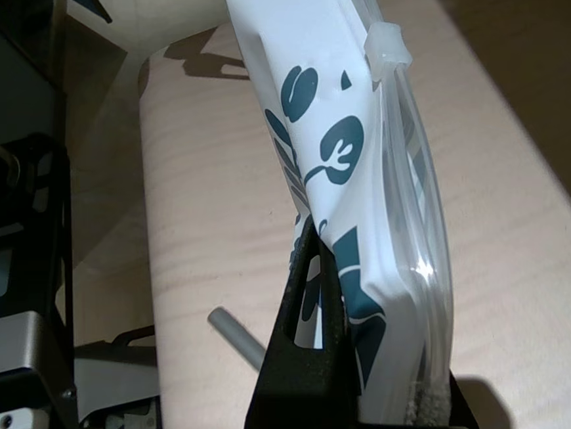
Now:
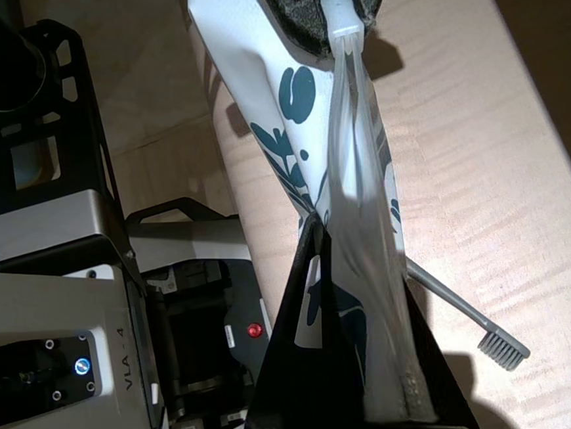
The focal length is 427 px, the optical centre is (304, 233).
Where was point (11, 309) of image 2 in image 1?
out of view
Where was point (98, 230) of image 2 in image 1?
[29, 362]
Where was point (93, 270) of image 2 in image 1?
[10, 416]
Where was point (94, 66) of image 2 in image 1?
[119, 184]
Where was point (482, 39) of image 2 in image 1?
[490, 141]
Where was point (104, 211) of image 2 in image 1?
[43, 339]
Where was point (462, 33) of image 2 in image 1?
[462, 133]
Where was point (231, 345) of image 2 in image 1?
out of view
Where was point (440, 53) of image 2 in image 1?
[433, 158]
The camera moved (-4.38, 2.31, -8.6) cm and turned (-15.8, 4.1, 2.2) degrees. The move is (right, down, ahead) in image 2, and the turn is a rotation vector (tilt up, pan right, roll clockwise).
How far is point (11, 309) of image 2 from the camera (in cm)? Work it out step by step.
Match in image 1: out of view, so can't triangulate
Estimated depth ≈ 29.4 cm
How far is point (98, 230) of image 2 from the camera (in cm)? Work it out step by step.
Match in image 1: (29, 362)
Lens distortion: small
Corrected for the turn = (29, 362) rotated by (15.8, -4.1, -2.2) degrees = (1, 255)
Disparity in x = 1 - 98 = -97 px
Pixels from centre = 1 - 304 = -303 px
Depth = (focal length · move right - pixels from centre · move ahead) / disparity = (427 · (-4.38) - (-303) · (-8.6)) / (-97) = (-1870.26 - 2605.8) / (-97) = -4476.06 / (-97) = 46.1 cm
